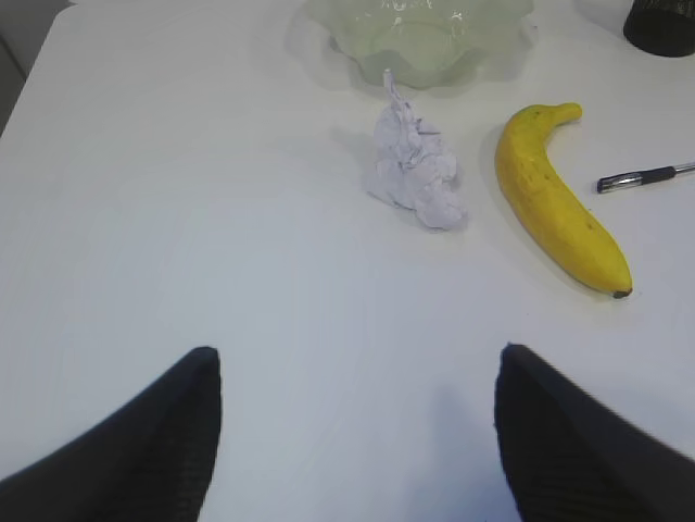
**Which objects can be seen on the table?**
Banana, crumpled white tissue or paper, pen, pale translucent bowl, dark object

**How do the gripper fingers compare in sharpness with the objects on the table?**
The gripper fingers look blurry, while the objects on the table are clearer.

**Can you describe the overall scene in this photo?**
A white tabletop holds a banana, a crumpled white tissue or paper, a pen, and a pale translucent bowl with a wavy rim. Part of a dark object shows in the top right corner, and two dark gripper fingers reach in from the bottom. Much of the table's surface is empty.

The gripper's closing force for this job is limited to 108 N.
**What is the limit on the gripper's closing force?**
108 N

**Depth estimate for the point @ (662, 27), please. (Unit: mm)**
533 millimeters

